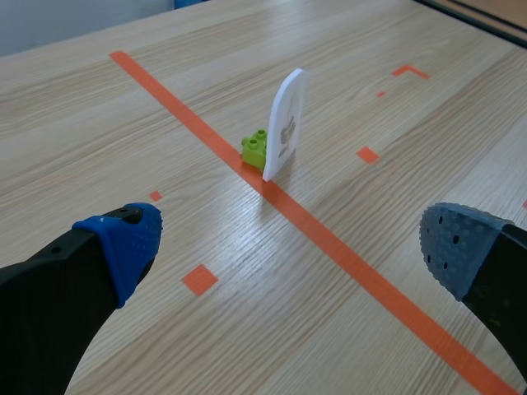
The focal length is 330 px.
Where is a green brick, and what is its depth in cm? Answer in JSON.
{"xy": [254, 149], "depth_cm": 30.5}
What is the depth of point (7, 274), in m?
0.06
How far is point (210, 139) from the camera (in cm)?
33.2
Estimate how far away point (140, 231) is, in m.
0.10
